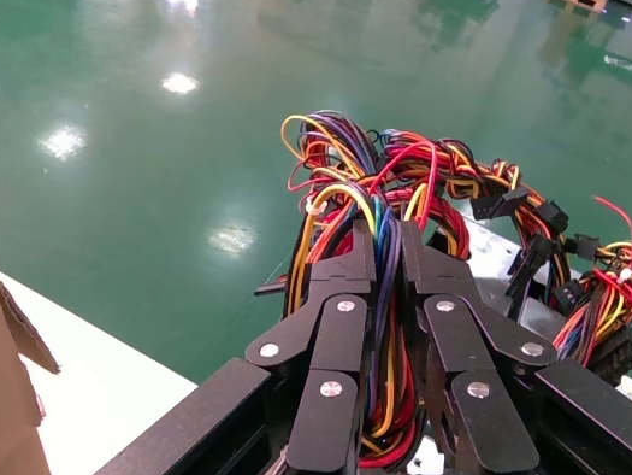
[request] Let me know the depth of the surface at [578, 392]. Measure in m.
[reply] roughly 0.086 m
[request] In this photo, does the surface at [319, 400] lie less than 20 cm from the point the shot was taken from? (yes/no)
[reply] yes
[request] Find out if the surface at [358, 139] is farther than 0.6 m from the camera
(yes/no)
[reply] no
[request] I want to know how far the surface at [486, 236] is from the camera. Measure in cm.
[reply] roughly 31.2 cm
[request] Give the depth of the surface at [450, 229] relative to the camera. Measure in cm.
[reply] roughly 30.2 cm
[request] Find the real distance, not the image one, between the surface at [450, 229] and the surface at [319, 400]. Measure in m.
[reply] roughly 0.230 m
